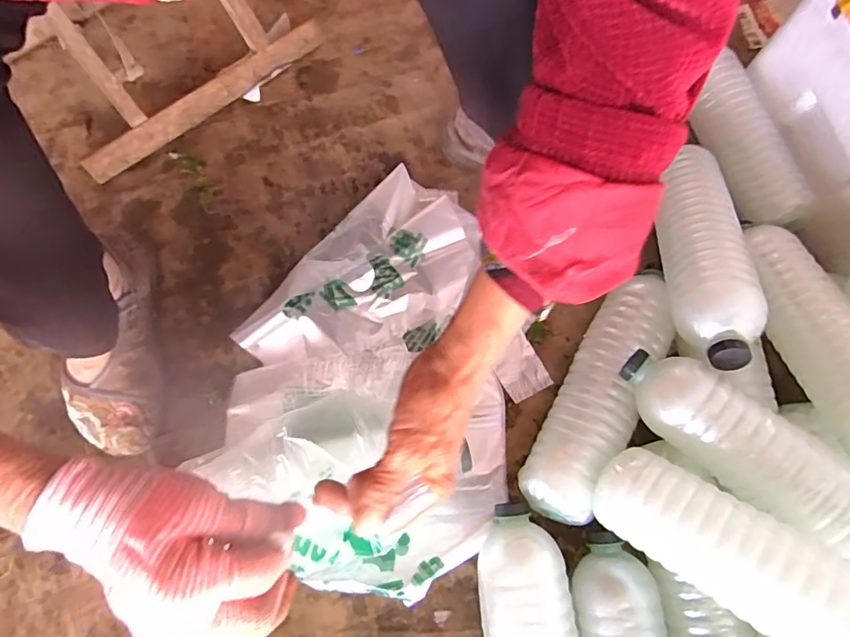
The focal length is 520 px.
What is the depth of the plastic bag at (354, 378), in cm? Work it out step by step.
Opposite edges: (448, 192), (182, 469)
Physical size ≈ 34.3 cm
Size in the image = √((448 − 182)² + (469 − 192)²) = 384 px
Depth = focal length × physical size / size in the image = 520 × 34.3 / 384 = 46.4 cm
